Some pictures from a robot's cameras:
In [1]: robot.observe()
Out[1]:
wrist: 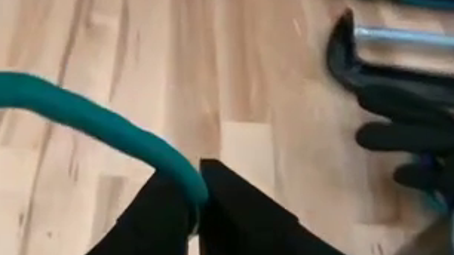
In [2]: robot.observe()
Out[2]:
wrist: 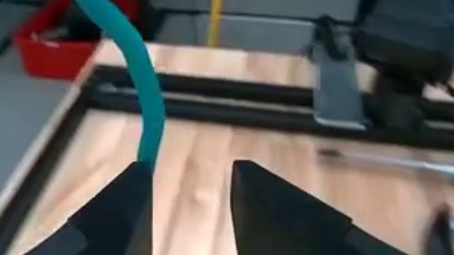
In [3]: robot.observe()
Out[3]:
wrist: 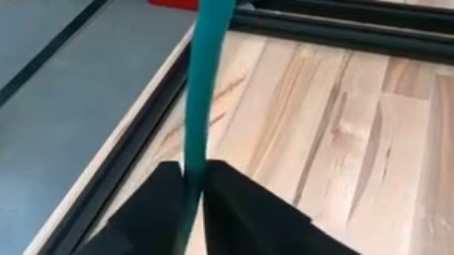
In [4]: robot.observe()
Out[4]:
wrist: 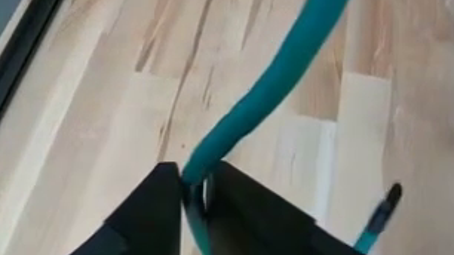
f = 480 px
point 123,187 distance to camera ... 0.366 m
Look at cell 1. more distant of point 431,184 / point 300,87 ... Point 300,87
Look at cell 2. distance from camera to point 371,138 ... 0.576 m
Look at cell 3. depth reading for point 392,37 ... 0.547 m
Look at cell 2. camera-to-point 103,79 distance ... 0.628 m
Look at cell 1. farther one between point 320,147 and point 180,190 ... Point 320,147
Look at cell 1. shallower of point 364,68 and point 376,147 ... Point 376,147
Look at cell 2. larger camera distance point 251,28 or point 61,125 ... Point 251,28
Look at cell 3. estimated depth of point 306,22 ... 0.572 m
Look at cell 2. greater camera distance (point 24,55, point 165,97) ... Point 24,55
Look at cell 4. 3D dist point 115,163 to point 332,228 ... 0.168 m
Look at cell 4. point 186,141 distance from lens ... 0.390 m
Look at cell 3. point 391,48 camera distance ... 0.540 m
